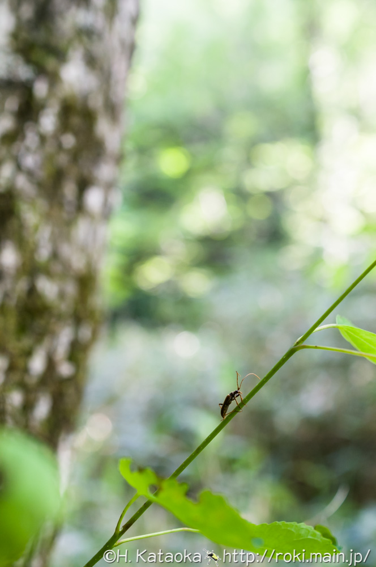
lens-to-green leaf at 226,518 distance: 17 centimetres
